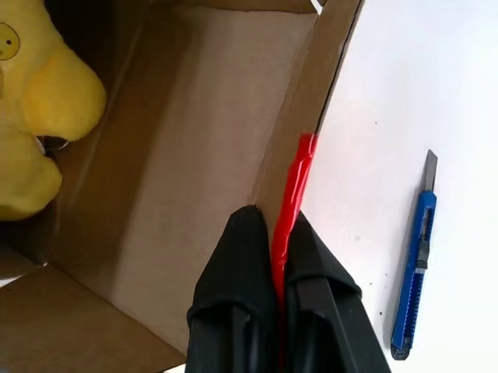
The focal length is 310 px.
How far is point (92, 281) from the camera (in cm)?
15.8
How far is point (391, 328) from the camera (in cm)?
22.8
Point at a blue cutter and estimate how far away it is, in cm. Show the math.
Position in the image: (412, 280)
Edge pixels: (407, 254), (428, 257)
Span in the image = sqrt((428 - 407)^2 + (257 - 254)^2) = 21 px
Real span: about 1.6 cm
Depth = focal length * real span / span in the image = 310 * 1.6 / 21 = 23.6 cm
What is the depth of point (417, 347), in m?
0.23
